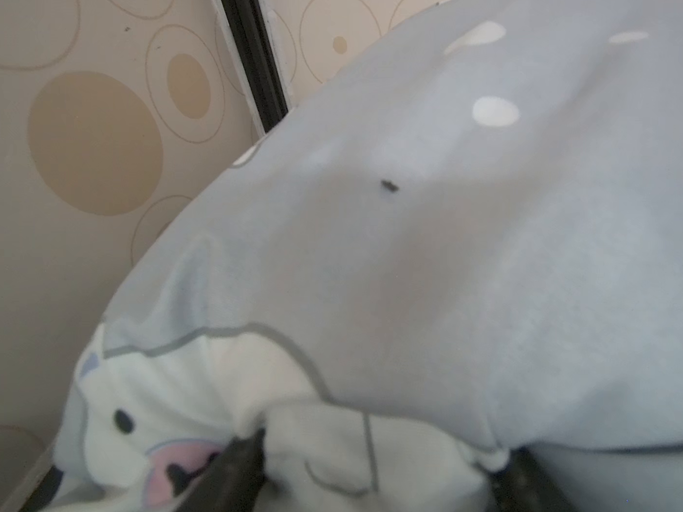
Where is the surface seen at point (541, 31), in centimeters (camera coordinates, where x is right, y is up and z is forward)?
(7.0, 7.4, 10.5)

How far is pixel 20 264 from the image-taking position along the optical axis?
23.8 centimetres

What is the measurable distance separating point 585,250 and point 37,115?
1.034 feet

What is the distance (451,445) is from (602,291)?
0.04 meters

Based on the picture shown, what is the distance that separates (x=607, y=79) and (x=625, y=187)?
0.134 feet

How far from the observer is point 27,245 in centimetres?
24.0

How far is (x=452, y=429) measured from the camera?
0.06 m

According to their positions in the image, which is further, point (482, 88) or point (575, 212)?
point (482, 88)

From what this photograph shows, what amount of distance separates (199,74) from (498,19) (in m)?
0.32

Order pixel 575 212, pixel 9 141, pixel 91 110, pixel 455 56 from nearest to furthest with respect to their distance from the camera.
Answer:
pixel 575 212
pixel 455 56
pixel 9 141
pixel 91 110

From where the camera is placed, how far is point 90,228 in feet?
0.90

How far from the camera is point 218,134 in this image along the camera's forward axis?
0.38 metres

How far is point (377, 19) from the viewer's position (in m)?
0.34

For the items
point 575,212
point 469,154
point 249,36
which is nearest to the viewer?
point 575,212

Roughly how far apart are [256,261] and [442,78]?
0.260ft

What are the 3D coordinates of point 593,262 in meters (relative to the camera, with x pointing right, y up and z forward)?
(0.049, -0.001, 0.058)

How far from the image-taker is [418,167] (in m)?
0.09

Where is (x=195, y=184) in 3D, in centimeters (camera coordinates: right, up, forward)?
(-15.0, 7.1, 35.8)

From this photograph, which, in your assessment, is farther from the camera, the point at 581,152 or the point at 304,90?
the point at 304,90

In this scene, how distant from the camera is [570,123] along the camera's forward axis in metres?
0.08

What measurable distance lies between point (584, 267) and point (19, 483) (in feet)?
1.18

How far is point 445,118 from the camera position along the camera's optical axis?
9.2cm

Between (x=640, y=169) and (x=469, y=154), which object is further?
(x=469, y=154)
